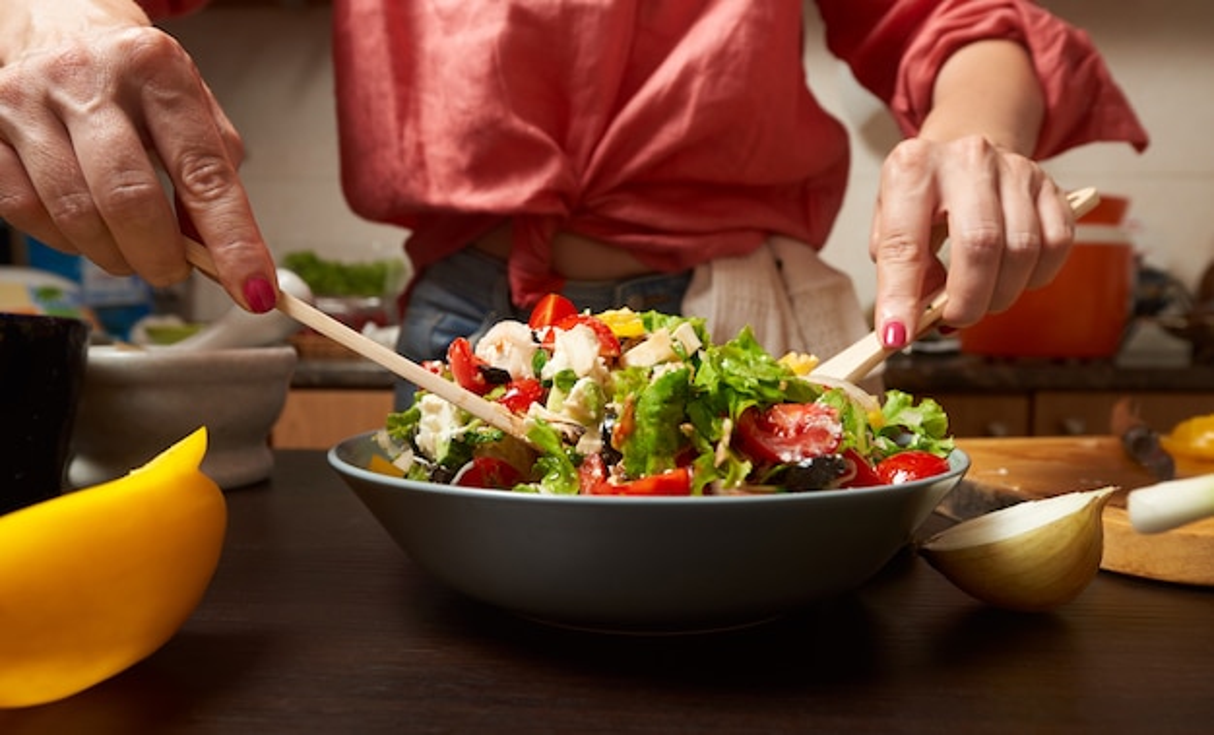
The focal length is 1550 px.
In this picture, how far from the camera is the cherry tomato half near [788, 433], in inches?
24.3 in

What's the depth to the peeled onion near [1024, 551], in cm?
63.1 cm

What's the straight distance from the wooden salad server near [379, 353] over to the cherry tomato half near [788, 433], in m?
0.178 m

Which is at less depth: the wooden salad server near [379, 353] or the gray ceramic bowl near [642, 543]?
the gray ceramic bowl

